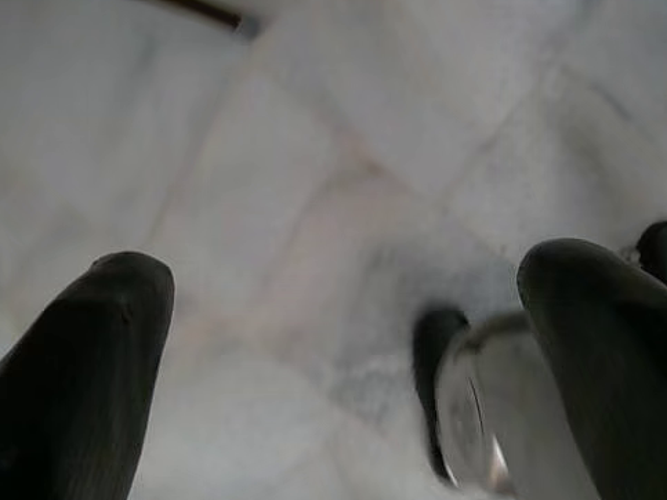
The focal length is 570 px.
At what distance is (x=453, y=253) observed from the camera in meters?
0.62

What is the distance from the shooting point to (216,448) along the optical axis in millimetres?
657

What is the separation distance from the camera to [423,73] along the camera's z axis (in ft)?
2.00

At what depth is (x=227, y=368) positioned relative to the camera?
2.129 ft

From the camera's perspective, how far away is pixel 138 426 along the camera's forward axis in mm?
80

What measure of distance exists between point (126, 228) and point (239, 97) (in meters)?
0.20

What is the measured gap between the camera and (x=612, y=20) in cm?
59.5

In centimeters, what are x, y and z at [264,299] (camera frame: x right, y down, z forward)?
(-7.9, 5.6, 64.0)

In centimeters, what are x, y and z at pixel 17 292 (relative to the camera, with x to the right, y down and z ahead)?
(-39.5, 5.3, 68.3)

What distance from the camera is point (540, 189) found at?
610 mm

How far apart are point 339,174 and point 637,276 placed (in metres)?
0.55

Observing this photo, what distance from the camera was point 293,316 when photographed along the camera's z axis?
0.64m

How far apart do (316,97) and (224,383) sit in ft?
1.13

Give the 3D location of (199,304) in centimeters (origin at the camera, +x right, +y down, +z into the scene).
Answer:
(-15.5, 6.3, 64.6)

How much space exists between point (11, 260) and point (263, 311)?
0.33m

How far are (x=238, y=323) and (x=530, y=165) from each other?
1.212 feet

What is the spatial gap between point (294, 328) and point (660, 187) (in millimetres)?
422

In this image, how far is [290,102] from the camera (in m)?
0.62
